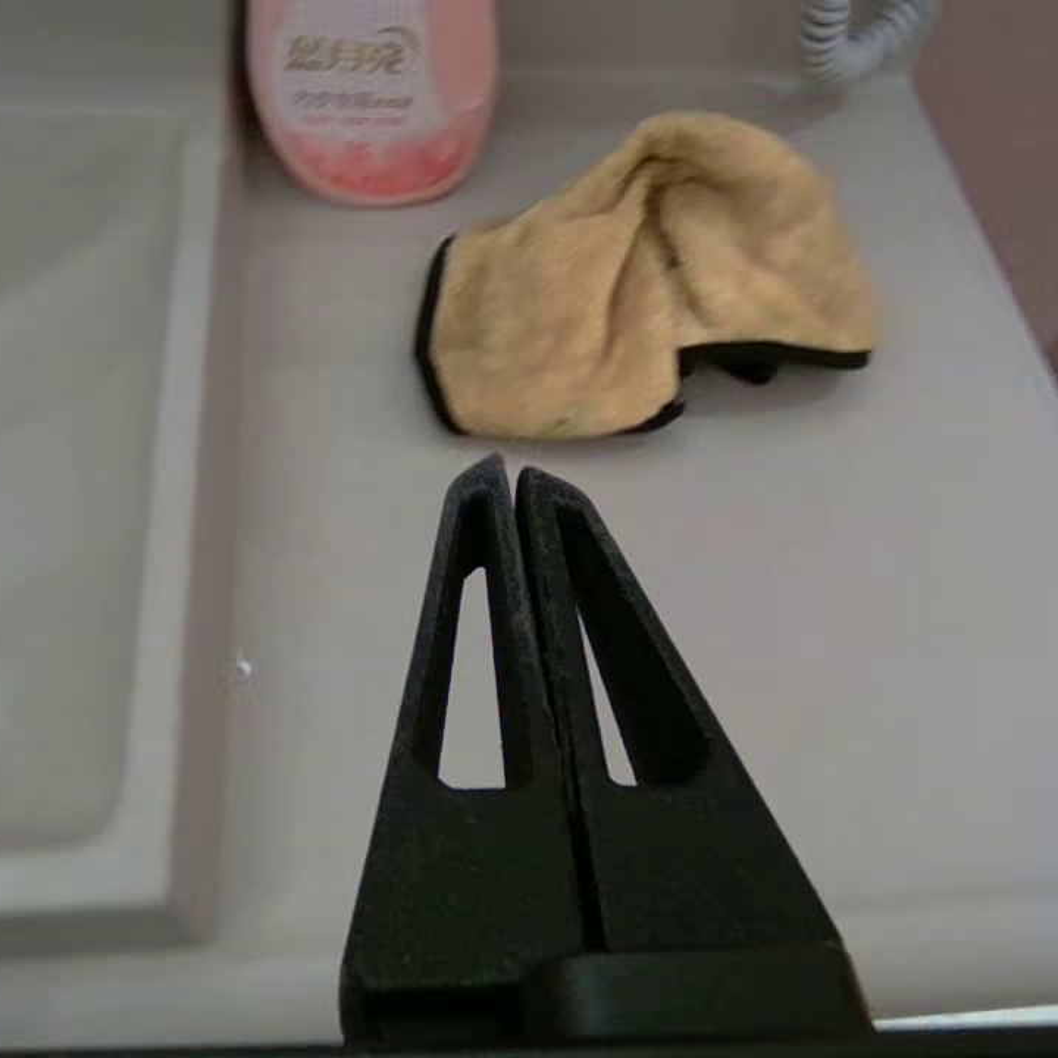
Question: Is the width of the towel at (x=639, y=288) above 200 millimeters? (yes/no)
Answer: No.

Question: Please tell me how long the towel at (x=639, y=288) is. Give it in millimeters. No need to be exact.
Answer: 174 millimeters.

